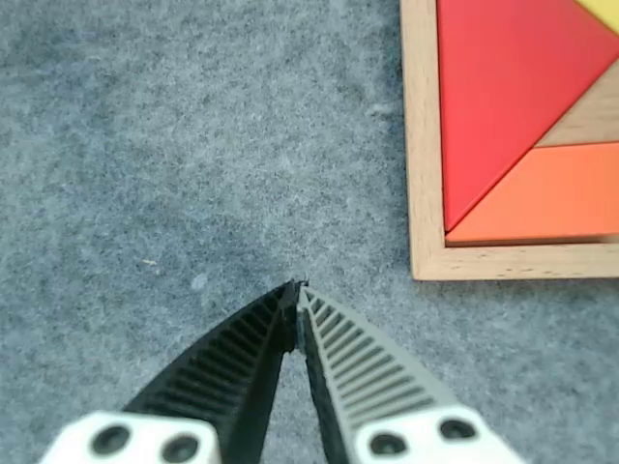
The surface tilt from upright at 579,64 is 89°.
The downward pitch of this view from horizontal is 81°.
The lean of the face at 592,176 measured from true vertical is 89°.
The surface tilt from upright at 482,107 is 87°.
